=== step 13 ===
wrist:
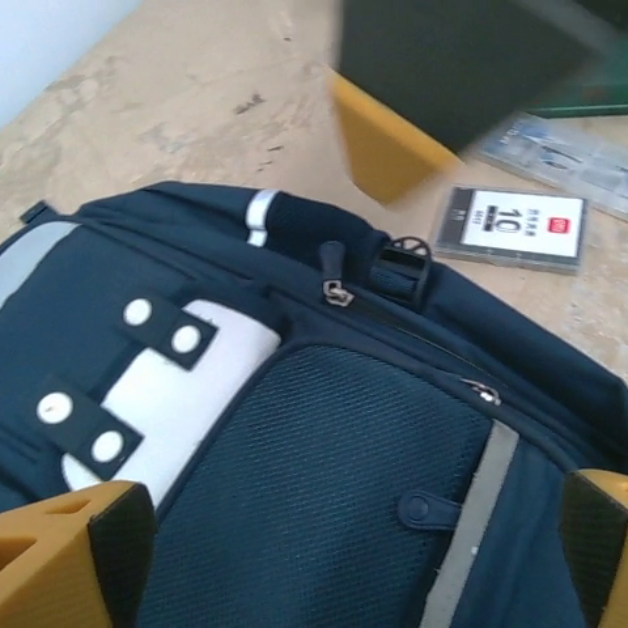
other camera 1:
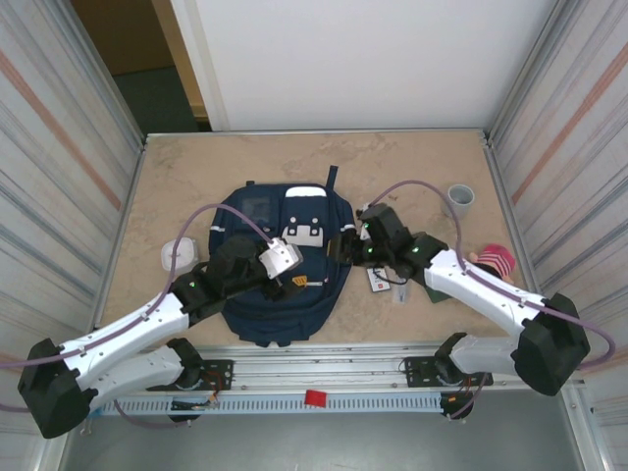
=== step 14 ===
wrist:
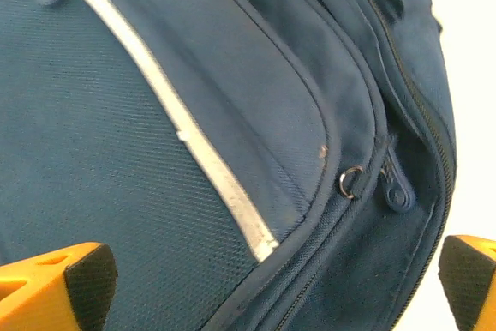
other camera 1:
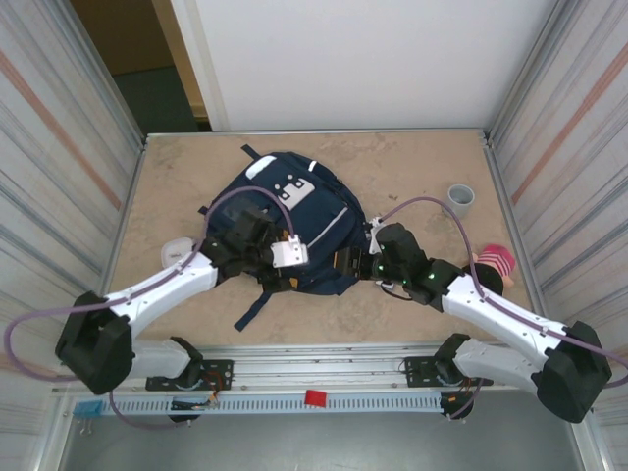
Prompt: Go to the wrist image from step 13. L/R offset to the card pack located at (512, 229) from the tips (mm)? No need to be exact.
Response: 99 mm to the right

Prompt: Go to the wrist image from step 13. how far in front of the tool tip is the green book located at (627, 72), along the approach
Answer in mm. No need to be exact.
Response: 315 mm

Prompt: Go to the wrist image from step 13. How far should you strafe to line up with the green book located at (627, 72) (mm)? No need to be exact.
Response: 189 mm to the right

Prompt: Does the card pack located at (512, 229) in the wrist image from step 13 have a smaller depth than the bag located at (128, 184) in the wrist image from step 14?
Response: no

